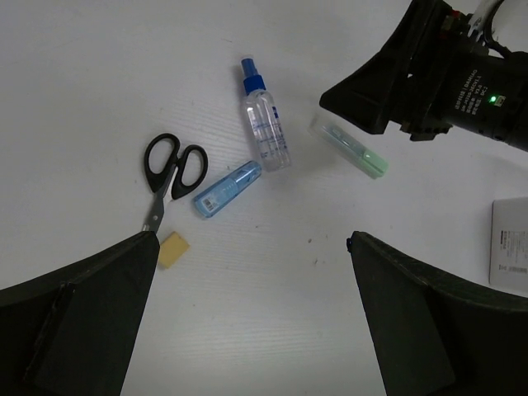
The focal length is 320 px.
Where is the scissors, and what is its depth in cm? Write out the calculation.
Pixel: (160, 181)
Edge pixels: (147, 182), (200, 183)
Size in the image = √((200 − 147)² + (183 − 182)²) = 53 px
True size ≈ 5.2 cm
Distance = focal length × true size / size in the image = 320 × 5.2 / 53 = 31.4 cm
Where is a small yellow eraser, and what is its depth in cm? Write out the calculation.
Pixel: (175, 245)
Edge pixels: (163, 242), (178, 257)
Size in the image = √((178 − 163)² + (257 − 242)²) = 21 px
True size ≈ 2.1 cm
Distance = focal length × true size / size in the image = 320 × 2.1 / 21 = 32.0 cm
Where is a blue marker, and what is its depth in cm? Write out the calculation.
Pixel: (215, 198)
Edge pixels: (198, 211), (259, 165)
Size in the image = √((259 − 198)² + (211 − 165)²) = 76 px
True size ≈ 8.5 cm
Distance = focal length × true size / size in the image = 320 × 8.5 / 76 = 35.8 cm
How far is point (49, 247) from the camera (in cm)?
28.9
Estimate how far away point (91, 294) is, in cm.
9.5
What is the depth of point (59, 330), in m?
0.080
